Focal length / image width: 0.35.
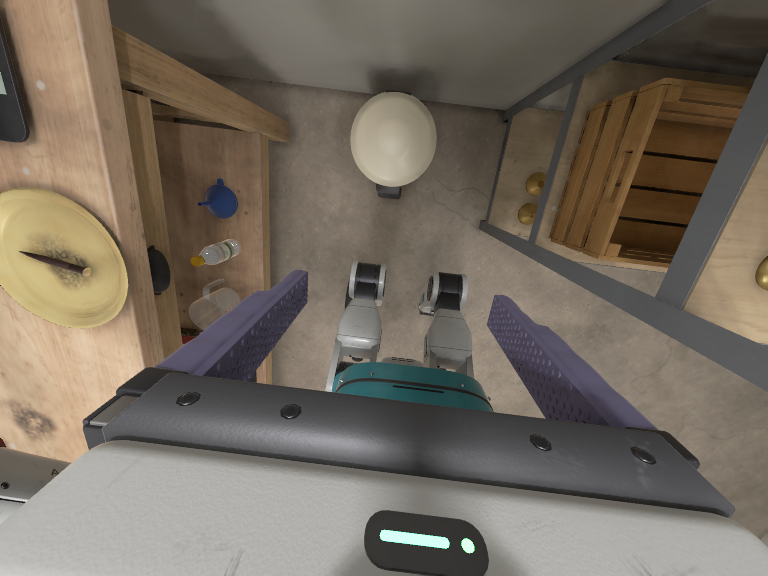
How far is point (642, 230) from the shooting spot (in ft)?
2.42

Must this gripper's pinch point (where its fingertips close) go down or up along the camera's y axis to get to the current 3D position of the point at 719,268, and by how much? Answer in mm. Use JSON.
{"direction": "up", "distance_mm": 31}

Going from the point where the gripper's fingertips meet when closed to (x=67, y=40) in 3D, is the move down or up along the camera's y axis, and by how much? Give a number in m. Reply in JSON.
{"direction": "up", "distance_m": 0.310}

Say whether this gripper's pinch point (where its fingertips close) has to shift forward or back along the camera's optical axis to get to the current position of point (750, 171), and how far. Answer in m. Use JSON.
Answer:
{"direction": "forward", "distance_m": 0.112}

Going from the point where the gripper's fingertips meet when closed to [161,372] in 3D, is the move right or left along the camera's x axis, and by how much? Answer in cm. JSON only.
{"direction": "left", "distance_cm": 7.8}

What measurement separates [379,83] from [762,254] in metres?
1.03

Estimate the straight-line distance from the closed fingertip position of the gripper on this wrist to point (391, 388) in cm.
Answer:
30.3

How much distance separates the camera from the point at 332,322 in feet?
4.79

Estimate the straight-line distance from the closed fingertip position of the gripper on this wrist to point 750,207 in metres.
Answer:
0.43

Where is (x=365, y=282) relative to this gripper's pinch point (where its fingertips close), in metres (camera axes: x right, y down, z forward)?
(-0.068, -0.024, 0.701)

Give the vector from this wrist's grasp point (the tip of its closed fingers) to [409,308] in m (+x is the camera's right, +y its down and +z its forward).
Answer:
(0.112, 0.091, 1.209)

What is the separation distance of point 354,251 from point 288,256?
306 mm

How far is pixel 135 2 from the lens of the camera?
0.65 metres

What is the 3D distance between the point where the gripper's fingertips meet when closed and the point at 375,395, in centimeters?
29.1

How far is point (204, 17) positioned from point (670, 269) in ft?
3.42

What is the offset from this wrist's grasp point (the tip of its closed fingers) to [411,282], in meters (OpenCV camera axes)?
(0.117, -0.033, 1.164)

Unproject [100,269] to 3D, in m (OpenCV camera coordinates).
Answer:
(-0.441, -0.029, 0.460)

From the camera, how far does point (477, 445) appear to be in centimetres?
6.6

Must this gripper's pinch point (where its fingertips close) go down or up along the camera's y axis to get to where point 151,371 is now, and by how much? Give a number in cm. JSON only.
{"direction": "down", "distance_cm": 1.8}

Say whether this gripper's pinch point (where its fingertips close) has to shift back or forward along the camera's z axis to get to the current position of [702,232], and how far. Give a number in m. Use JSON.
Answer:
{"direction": "forward", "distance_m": 0.152}
